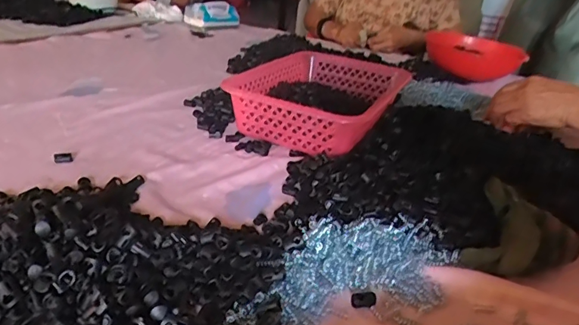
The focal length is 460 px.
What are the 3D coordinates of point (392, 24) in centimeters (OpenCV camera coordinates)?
(28.3, -37.9, 125.8)

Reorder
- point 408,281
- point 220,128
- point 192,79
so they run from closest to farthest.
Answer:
point 408,281, point 220,128, point 192,79

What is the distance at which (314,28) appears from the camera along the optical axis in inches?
53.81

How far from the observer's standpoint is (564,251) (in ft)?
1.50

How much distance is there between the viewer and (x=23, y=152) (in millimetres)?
560

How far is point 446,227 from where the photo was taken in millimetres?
490

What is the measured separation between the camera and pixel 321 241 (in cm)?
42.6

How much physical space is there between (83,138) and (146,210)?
201 mm

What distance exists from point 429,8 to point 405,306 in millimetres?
1083

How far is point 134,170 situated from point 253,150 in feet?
0.51

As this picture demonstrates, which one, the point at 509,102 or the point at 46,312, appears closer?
the point at 46,312

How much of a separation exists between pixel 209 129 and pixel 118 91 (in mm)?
216

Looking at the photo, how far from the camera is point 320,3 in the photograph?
4.349ft

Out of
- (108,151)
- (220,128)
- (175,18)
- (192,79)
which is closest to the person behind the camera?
(108,151)

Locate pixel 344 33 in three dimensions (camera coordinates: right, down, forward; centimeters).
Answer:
(14.9, -35.1, 123.7)

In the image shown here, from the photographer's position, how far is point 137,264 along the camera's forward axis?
35.6 centimetres

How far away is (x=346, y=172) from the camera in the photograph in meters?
0.54

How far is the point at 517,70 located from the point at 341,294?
0.86 meters

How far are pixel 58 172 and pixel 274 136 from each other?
0.27 meters

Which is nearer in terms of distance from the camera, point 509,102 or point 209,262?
point 209,262

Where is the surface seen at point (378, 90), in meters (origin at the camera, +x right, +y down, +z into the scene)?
(0.152, -0.123, 0.781)

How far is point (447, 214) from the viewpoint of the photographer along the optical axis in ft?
1.66

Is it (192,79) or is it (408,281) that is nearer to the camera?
(408,281)
